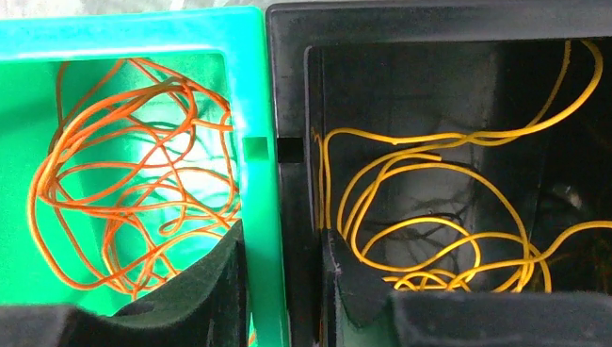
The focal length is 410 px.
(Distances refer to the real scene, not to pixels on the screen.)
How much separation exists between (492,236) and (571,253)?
1.34 inches

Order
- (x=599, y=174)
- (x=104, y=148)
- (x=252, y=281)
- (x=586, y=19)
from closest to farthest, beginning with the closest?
(x=586, y=19) → (x=252, y=281) → (x=599, y=174) → (x=104, y=148)

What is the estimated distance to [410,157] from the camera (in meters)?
0.188

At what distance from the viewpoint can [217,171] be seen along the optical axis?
0.193 meters

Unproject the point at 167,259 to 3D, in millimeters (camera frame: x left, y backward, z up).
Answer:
(71, -207, -44)

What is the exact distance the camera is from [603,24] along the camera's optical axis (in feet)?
0.310

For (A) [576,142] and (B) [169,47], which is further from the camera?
(A) [576,142]

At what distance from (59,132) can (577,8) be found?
0.191 meters

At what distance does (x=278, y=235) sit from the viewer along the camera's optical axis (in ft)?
0.381

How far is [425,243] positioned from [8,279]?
0.597ft

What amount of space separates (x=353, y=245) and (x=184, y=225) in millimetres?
85

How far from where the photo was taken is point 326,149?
180 millimetres

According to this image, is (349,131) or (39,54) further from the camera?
(349,131)

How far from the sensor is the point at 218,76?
17.6 centimetres

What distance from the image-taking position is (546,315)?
33 millimetres

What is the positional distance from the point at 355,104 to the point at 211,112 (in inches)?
2.52

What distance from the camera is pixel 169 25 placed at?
9.8cm

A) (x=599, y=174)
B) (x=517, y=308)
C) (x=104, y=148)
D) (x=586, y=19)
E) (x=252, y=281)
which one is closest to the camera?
(x=517, y=308)

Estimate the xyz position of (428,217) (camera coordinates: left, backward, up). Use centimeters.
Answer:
(-5.9, -19.6, -2.1)

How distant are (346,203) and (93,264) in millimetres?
129

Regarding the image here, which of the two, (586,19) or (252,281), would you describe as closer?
(586,19)

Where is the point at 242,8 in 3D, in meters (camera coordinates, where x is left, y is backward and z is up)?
(0.015, -0.097, 0.039)

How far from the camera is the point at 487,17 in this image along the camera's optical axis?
3.75 inches
